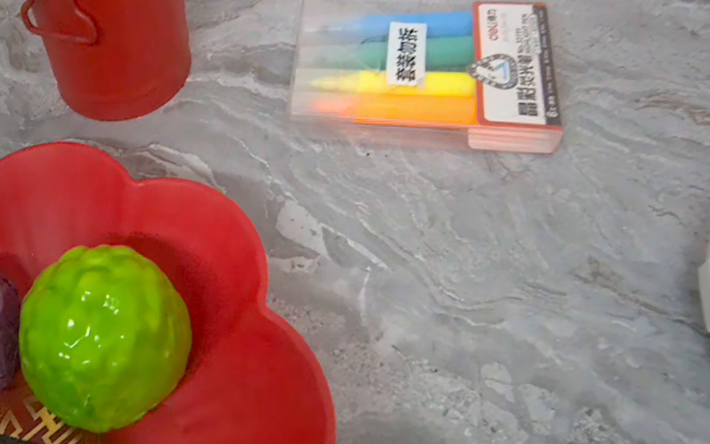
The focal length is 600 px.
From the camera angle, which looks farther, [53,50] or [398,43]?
[398,43]

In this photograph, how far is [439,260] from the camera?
12.93 inches

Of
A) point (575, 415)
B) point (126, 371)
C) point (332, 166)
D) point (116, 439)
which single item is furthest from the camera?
point (332, 166)

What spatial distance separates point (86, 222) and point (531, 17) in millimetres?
274

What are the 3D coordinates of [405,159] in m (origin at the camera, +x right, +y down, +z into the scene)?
(0.022, -0.032, 0.361)

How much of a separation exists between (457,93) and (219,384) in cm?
20.0

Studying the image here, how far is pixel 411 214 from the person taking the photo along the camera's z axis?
0.34 m

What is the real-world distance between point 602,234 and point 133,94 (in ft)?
0.82

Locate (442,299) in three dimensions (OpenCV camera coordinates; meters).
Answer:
(0.036, 0.035, 0.317)

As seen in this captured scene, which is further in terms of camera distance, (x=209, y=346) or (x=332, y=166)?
(x=332, y=166)

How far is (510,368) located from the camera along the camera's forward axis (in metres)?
0.30

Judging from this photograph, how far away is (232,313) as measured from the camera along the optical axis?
0.26 m

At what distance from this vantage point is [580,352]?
31.2 cm

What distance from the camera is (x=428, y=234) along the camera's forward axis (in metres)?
0.34

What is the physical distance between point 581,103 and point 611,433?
0.568 ft

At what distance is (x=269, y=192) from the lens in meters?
0.34

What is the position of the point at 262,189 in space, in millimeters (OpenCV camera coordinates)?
(-52, -17, 339)

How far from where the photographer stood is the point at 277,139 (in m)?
0.36

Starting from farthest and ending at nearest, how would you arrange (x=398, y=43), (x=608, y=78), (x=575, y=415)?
(x=608, y=78)
(x=398, y=43)
(x=575, y=415)

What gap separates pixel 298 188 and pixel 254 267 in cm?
9.5

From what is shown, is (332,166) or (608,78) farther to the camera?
(608,78)

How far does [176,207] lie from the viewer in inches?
10.72

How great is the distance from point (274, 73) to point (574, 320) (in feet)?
0.67
